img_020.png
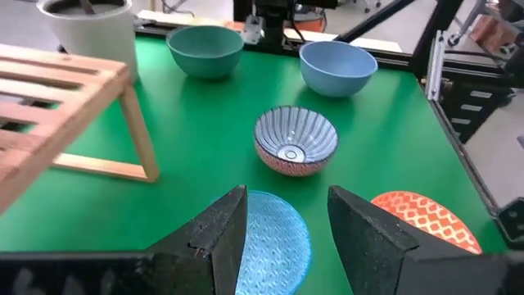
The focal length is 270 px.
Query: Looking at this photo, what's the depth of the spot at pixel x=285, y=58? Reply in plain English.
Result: The distance from the camera to the spot at pixel x=285, y=58 is 64.3 cm.
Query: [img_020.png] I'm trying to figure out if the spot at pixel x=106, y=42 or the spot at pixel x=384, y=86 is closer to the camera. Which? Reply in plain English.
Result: Weighing the spot at pixel x=106, y=42 against the spot at pixel x=384, y=86 for camera distance, the nearer is the spot at pixel x=106, y=42.
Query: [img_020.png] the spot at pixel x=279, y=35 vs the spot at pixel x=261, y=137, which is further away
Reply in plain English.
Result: Looking at the spot at pixel x=279, y=35 and the spot at pixel x=261, y=137, the one further back is the spot at pixel x=279, y=35.
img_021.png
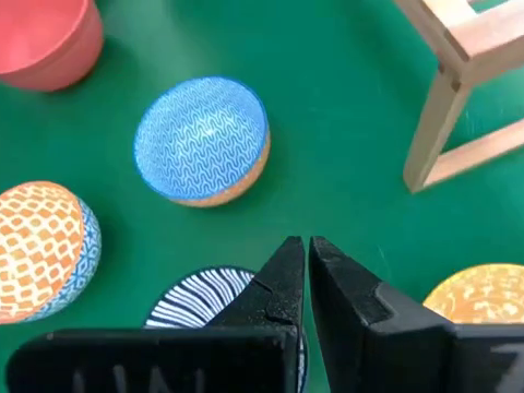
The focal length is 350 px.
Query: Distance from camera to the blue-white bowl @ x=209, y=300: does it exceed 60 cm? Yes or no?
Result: No.
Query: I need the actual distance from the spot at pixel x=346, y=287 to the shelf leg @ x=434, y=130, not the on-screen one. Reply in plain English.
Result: From the spot at pixel x=346, y=287 to the shelf leg @ x=434, y=130 it is 17.4 cm.
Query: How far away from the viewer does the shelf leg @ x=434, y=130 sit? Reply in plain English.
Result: The distance between the lens and the shelf leg @ x=434, y=130 is 21.1 cm.
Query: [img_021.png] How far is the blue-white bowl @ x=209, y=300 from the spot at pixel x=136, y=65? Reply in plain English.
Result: The blue-white bowl @ x=209, y=300 and the spot at pixel x=136, y=65 sit about 31.3 cm from each other.
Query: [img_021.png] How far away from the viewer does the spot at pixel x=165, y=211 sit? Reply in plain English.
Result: The range from the camera to the spot at pixel x=165, y=211 is 34.7 cm.
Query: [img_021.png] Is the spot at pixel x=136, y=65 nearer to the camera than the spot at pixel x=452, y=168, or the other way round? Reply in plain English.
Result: Comparing how far the spot at pixel x=452, y=168 and the spot at pixel x=136, y=65 are from the camera, the nearer is the spot at pixel x=452, y=168.
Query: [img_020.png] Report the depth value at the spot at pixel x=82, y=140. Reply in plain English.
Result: The spot at pixel x=82, y=140 has a depth from the camera of 40.9 cm.
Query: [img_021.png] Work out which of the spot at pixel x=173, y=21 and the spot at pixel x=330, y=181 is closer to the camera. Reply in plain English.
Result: Of the spot at pixel x=330, y=181 and the spot at pixel x=173, y=21, the one nearer the lens is the spot at pixel x=330, y=181.
